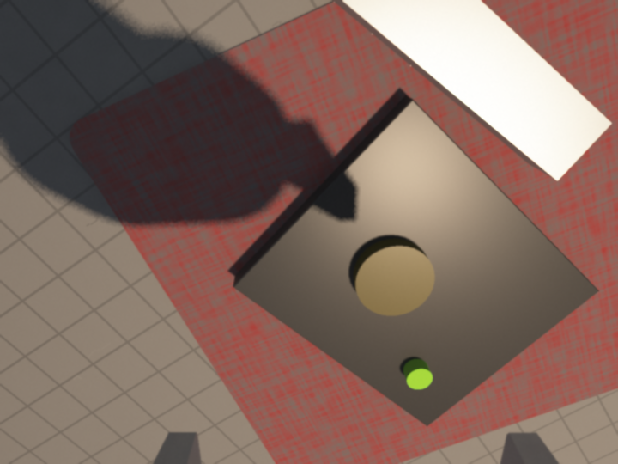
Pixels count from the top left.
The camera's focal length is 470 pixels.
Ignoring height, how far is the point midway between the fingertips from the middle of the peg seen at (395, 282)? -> 3.3 centimetres.
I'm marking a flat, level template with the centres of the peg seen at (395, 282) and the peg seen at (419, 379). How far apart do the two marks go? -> 5.6 centimetres.
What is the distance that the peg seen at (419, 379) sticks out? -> 0.7 centimetres.
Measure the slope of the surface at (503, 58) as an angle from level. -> 0 degrees.
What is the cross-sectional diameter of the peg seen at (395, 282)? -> 3.4 centimetres.
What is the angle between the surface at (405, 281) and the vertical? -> 90 degrees.
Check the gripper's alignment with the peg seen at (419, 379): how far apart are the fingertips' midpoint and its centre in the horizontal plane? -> 7.7 centimetres.
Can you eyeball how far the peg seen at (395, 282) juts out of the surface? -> 0.8 centimetres.
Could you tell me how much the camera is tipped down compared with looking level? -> 66 degrees.
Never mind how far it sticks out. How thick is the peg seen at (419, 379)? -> 1.2 centimetres.
